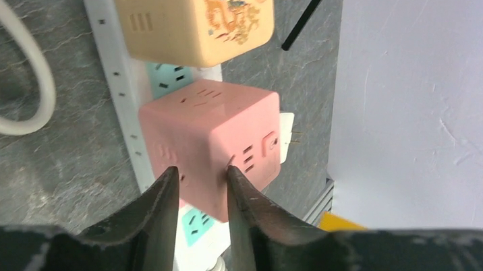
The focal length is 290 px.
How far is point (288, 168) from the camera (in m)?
0.429
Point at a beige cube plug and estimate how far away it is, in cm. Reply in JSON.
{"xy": [197, 17], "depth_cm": 11.2}
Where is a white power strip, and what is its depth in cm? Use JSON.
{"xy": [197, 255], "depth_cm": 24.9}
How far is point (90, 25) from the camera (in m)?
0.168
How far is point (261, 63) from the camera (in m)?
0.309
